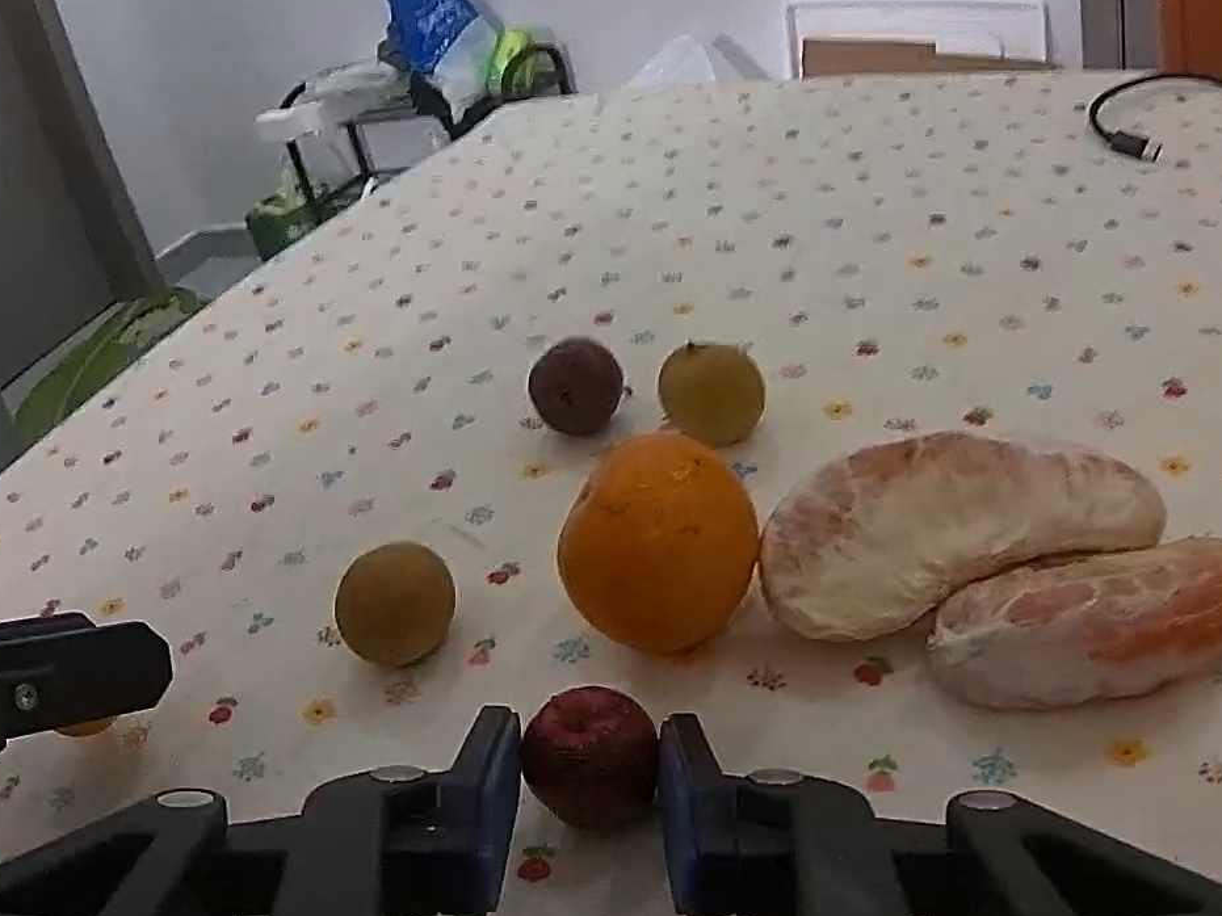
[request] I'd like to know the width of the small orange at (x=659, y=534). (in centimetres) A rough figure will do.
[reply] A gripper closing on the small orange at (x=659, y=534) needs an opening of about 4 centimetres.
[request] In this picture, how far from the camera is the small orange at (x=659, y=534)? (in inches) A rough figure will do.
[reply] In camera coordinates, the small orange at (x=659, y=534) has a depth of 7 inches.
